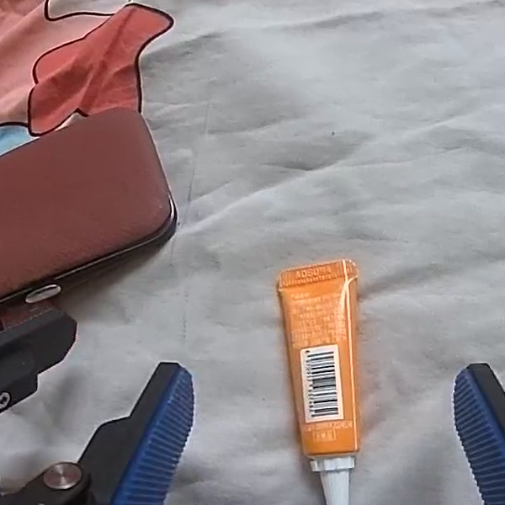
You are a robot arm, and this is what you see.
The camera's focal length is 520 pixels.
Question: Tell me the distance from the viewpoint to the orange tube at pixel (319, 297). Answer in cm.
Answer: 15.3 cm.

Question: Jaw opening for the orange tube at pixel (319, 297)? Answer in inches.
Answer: 0.7 in.

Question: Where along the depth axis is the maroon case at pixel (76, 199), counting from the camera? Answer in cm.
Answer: 16.5 cm.

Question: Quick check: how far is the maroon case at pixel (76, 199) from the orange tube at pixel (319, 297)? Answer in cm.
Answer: 9.1 cm.

